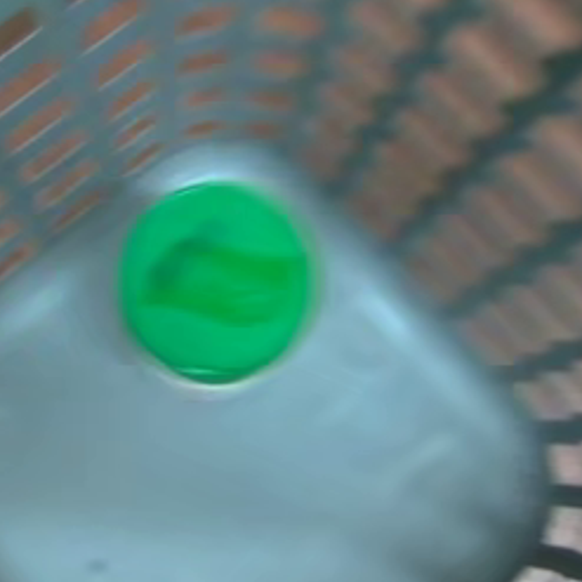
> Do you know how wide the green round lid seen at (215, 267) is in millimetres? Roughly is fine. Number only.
65
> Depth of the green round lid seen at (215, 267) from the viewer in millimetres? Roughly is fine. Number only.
261
